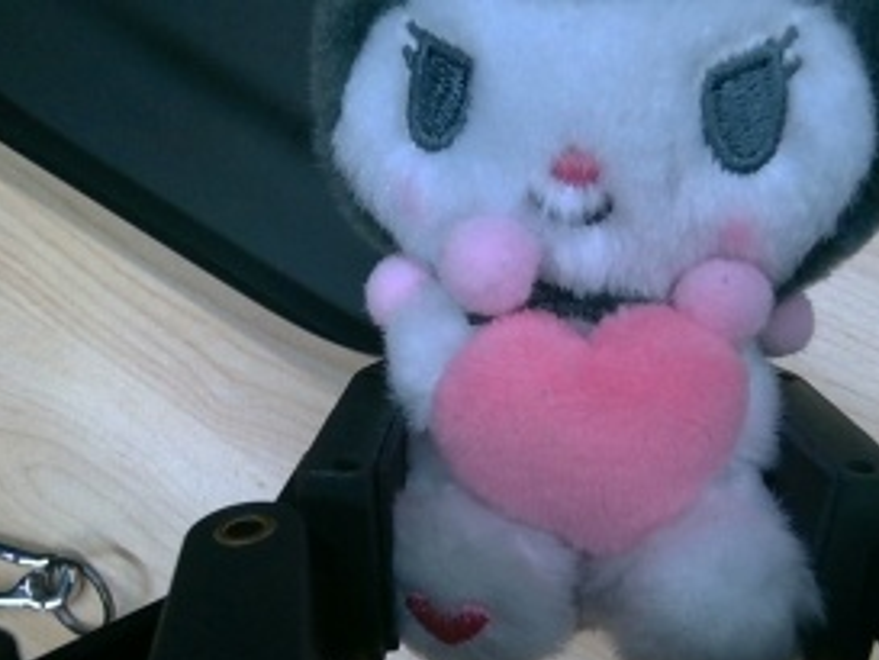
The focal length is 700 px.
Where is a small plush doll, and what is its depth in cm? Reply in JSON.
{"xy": [623, 162], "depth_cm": 7.7}
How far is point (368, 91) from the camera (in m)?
0.083
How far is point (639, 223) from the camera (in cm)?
7.9
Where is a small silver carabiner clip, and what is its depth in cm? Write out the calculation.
Position in the image: (56, 574)
Opposite edges: (17, 607), (29, 550)
Size in pixels = √((29 − 17)² + (607 − 550)²) = 58 px
True size ≈ 1.8 cm
Depth = focal length × true size / size in pixels = 700 × 1.8 / 58 = 21.7 cm
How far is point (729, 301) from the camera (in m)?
0.079
